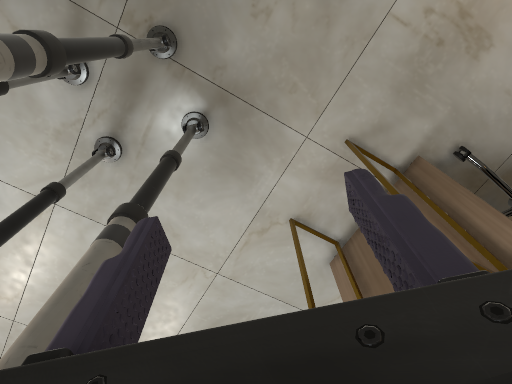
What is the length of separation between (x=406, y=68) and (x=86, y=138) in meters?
1.151

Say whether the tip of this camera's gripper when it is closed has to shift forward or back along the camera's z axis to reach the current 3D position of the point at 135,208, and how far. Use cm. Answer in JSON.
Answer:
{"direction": "forward", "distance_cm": 38.3}

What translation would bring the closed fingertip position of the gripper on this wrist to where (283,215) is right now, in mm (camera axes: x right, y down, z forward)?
(114, 87, 1188)

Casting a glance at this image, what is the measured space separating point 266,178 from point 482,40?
0.856m

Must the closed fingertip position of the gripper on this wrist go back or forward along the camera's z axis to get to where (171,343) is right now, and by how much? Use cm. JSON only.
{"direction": "back", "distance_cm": 8.8}

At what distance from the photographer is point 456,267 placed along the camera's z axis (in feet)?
0.261

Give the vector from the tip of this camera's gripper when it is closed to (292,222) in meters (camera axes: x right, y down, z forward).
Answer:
(0.148, 0.114, 1.162)

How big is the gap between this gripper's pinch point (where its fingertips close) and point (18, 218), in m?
0.747

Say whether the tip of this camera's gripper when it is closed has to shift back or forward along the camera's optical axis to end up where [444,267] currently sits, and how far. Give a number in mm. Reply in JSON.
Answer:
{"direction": "back", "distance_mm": 72}

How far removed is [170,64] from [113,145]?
35.6 cm

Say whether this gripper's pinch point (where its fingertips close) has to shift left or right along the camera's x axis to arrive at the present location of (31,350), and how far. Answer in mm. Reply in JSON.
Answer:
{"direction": "left", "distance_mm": 201}

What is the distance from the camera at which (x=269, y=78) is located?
1108 mm

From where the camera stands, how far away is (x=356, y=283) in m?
1.163

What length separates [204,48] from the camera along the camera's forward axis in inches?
41.88

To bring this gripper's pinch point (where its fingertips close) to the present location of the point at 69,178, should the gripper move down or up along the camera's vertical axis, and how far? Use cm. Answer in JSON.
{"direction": "up", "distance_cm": 4.7}

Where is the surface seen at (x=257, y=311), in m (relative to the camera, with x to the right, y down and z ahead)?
(0.007, 0.575, 1.566)

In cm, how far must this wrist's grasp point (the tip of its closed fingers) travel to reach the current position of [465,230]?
89.7

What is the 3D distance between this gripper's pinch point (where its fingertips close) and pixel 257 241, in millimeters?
1257

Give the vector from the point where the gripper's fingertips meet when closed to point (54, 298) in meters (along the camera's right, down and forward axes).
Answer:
(-0.216, 0.105, 0.199)

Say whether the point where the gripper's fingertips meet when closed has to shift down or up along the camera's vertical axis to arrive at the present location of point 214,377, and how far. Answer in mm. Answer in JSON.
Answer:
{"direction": "down", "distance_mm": 22}
